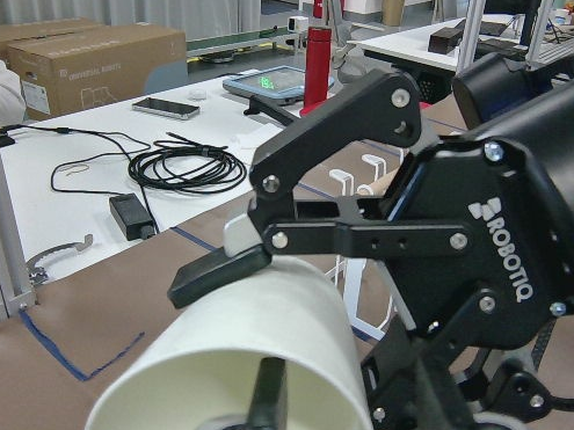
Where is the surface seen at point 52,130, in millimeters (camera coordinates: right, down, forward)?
(-538, -196, 1265)

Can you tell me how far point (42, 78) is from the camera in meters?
2.767

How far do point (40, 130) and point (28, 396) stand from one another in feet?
2.878

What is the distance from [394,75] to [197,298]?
9.7 cm

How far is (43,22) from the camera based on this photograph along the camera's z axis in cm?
330.3

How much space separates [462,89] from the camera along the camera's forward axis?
0.831ft

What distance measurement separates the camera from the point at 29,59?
2.762 metres

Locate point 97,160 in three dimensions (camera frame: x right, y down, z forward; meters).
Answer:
(-0.393, -0.114, 1.143)

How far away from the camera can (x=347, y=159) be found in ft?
3.387

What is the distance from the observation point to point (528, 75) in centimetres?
22.5

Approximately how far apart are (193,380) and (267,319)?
0.184ft

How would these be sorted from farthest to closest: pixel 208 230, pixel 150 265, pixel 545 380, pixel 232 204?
pixel 232 204, pixel 208 230, pixel 150 265, pixel 545 380

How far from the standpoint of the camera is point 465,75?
0.250 metres

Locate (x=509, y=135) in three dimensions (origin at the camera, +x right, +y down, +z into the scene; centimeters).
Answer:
(7.1, -2.5, 16.7)

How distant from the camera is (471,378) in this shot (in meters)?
0.206

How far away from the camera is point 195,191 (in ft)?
3.429

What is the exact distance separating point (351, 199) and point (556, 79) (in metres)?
0.095

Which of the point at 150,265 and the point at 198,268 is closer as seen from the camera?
the point at 198,268

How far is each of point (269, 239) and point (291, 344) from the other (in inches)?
1.77

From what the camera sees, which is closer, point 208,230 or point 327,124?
point 327,124

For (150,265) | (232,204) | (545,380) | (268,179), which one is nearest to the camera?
(268,179)

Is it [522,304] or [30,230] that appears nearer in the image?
[522,304]
